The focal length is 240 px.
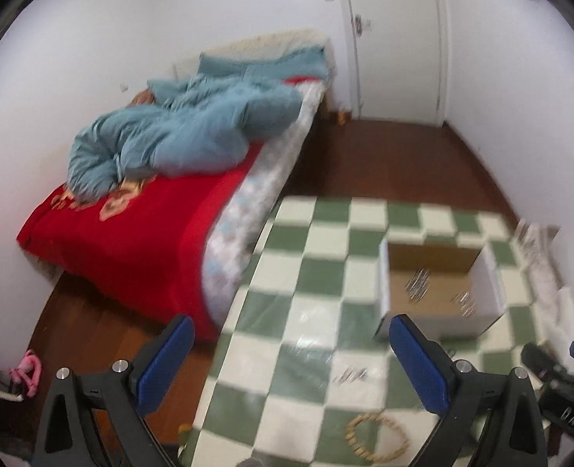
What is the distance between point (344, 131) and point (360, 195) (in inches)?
37.26

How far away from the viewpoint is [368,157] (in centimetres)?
154.6

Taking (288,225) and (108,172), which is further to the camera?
(108,172)

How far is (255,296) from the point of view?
38.0cm

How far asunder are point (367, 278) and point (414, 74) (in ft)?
7.368

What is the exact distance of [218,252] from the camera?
17.51 inches

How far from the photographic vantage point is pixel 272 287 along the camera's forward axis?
38.8 cm

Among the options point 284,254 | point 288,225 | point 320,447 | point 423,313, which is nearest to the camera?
point 320,447

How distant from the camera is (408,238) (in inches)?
16.37

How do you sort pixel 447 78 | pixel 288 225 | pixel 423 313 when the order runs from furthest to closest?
pixel 447 78
pixel 288 225
pixel 423 313

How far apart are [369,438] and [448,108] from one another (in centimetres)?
255.9

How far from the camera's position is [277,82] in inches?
31.34

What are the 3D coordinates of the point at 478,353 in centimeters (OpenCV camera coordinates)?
(28.8, 17.6, 23.5)

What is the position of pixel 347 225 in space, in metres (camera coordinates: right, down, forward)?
(0.121, -0.017, 0.464)

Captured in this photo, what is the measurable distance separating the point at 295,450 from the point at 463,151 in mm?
2204

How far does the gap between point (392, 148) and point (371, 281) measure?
62.68 inches

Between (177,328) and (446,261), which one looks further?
(446,261)

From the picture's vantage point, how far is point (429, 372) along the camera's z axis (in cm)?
6.3

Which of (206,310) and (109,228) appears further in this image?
(109,228)

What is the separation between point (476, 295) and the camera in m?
0.285

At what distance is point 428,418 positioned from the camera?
19.6 cm

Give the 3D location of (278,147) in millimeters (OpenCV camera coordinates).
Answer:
(-29, -287, 756)

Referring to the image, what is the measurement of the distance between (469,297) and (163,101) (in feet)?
5.084
